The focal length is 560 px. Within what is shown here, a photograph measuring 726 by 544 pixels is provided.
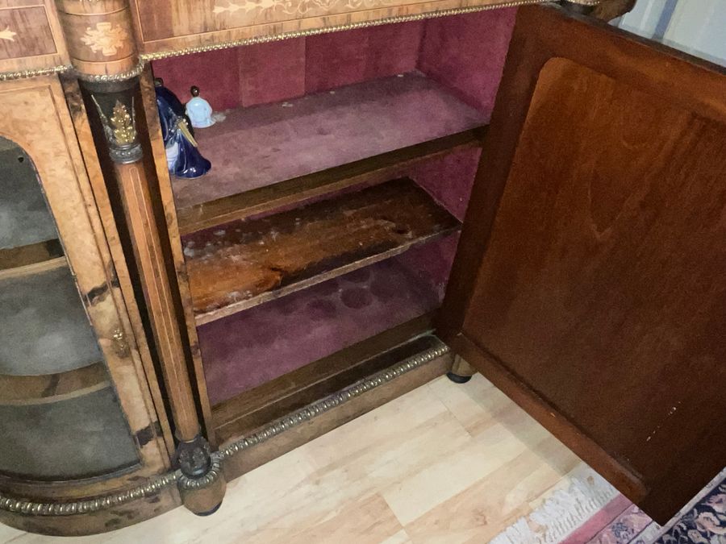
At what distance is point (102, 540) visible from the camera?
3.88ft

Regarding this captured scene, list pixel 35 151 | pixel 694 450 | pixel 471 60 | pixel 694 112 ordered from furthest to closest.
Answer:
1. pixel 471 60
2. pixel 694 450
3. pixel 694 112
4. pixel 35 151

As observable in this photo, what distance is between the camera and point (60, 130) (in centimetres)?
63

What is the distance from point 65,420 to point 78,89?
2.29ft

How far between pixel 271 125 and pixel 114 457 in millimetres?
693

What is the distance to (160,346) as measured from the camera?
2.90 feet

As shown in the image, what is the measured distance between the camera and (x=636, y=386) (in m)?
1.02

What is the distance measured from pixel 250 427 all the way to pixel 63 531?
410 millimetres

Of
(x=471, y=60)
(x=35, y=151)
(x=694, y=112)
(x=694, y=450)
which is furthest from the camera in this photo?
(x=471, y=60)

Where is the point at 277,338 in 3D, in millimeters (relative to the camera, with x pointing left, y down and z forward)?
(209, 165, 1386)

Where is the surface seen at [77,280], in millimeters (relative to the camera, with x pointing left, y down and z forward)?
(388, 12, 767)

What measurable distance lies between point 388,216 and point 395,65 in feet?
1.12

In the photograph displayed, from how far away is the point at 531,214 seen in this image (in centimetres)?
106

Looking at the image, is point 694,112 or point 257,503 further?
point 257,503

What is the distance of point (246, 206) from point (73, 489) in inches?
25.4

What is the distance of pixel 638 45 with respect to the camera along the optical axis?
79 cm

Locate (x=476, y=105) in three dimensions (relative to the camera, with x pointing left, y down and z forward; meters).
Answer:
(-0.24, -0.35, 1.20)

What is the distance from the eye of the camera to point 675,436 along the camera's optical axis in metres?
0.99

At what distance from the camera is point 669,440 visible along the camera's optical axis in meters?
1.00

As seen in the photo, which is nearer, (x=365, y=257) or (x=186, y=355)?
(x=186, y=355)

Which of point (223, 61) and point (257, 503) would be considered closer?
point (223, 61)

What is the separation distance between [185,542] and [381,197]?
0.88 metres

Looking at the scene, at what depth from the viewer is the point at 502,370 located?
4.20 ft
